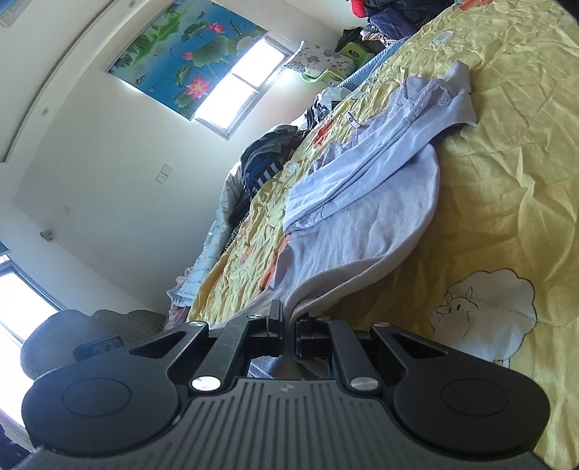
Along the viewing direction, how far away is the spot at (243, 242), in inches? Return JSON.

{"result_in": 31.8}

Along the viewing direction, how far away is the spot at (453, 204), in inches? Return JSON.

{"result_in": 7.3}

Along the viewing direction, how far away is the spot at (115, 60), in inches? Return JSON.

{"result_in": 71.7}

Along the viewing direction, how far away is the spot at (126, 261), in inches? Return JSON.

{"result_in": 89.7}

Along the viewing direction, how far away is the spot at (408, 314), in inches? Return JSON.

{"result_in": 7.0}

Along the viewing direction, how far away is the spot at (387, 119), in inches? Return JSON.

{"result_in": 14.5}

